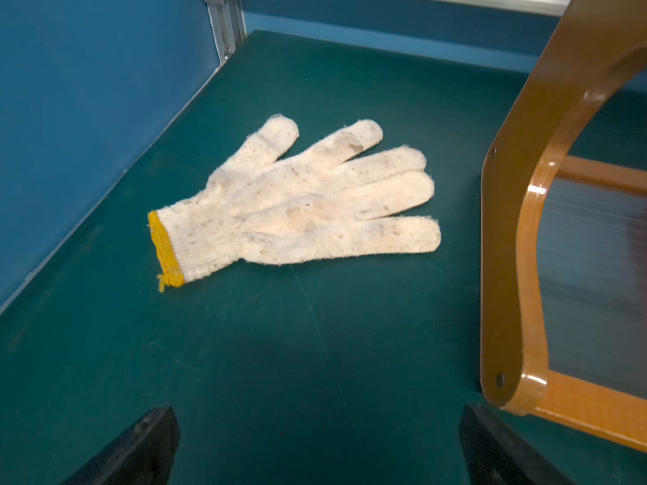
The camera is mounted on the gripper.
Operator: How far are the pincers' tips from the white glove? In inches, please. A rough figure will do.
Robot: Distance is 5 in.
